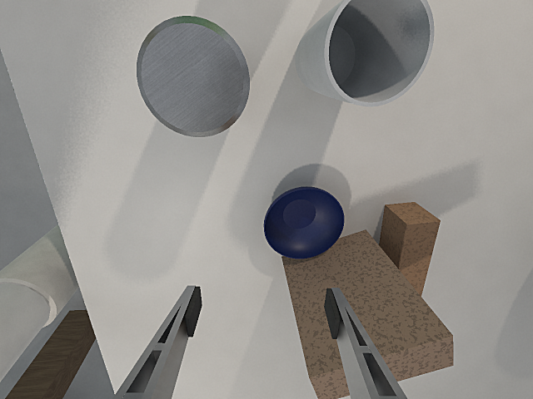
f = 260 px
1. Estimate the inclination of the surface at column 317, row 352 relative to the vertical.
0°
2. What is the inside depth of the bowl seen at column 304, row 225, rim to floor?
0.029 m
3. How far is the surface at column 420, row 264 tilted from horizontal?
0°
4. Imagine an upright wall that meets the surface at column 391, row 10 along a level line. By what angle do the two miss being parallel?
1°
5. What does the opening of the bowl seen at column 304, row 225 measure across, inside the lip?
0.093 m
